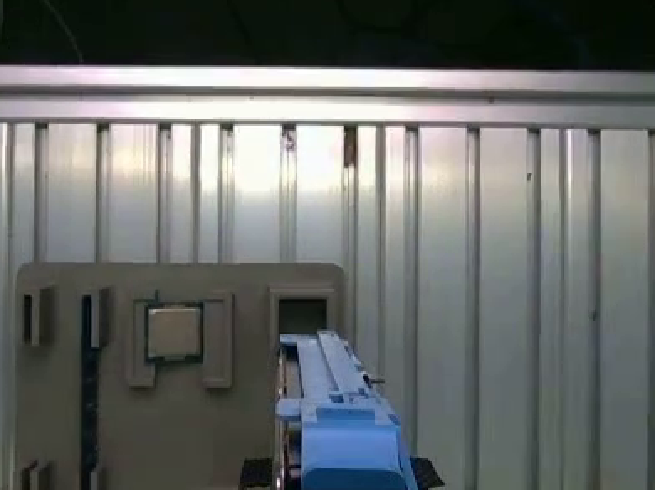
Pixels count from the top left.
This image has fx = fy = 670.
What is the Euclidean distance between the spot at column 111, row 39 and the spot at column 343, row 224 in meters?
0.98 meters
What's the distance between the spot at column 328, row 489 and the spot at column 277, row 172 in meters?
0.32 meters
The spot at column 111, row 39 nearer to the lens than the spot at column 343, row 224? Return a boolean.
false
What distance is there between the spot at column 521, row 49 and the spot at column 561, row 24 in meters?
0.09 meters
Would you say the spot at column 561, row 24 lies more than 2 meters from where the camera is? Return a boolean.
false
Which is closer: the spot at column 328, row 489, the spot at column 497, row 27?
the spot at column 328, row 489
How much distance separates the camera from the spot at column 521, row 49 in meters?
1.29 meters
